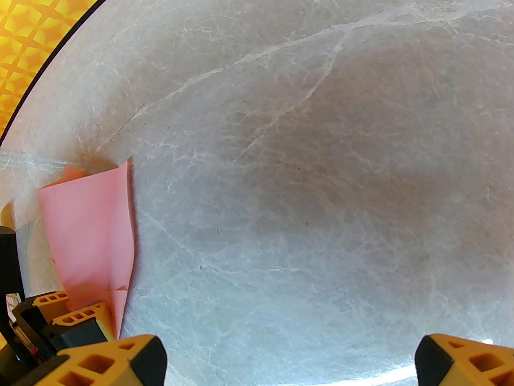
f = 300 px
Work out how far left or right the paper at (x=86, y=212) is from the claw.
left 6.9 inches
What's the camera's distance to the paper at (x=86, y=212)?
8.2 inches
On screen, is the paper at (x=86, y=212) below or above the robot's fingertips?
above
